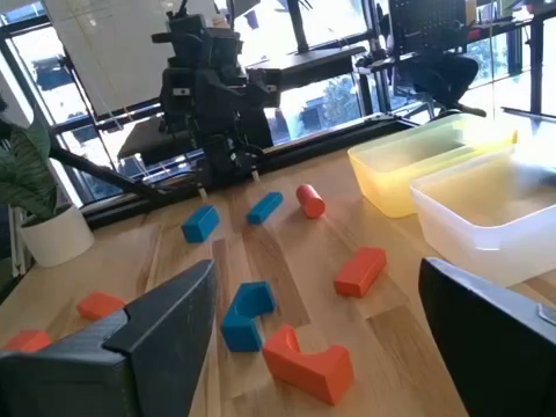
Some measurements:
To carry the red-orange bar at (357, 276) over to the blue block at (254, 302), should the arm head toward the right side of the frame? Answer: No.
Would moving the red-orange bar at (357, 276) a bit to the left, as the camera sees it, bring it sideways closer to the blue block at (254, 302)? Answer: Yes.
